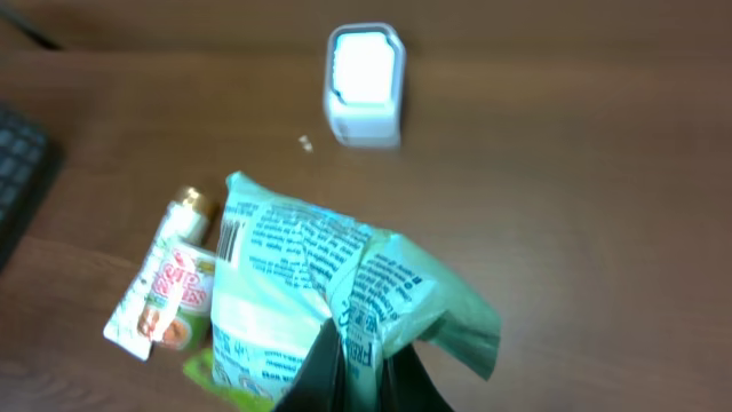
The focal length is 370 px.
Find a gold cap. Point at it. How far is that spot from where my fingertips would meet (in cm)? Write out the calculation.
Where the fingertips would meet: pixel (361, 340), depth ~ 9.5 cm
Gold cap: pixel (189, 196), depth ~ 47.8 cm
Ahead = object depth - fingertip depth = 47.8 - 9.5 = 38.3 cm
Right of the fingertips ~ -22.4 cm
Down from the fingertips ~ -4.5 cm
Straight-line distance = sqrt(ahead**2 + right**2 + down**2) = sqrt(38.3**2 + (-22.4)**2 + (-4.5)**2) = 44.6 cm
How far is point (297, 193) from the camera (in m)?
0.494
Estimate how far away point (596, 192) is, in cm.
40.5
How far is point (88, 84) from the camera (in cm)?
69.5
